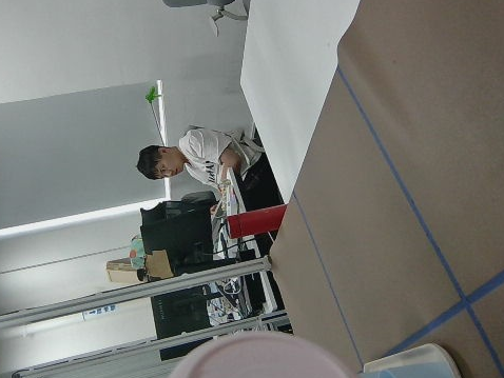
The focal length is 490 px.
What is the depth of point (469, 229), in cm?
54.9
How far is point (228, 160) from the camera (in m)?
2.599
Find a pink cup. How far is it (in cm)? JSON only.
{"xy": [257, 370], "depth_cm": 16.7}
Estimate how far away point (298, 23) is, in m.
1.189
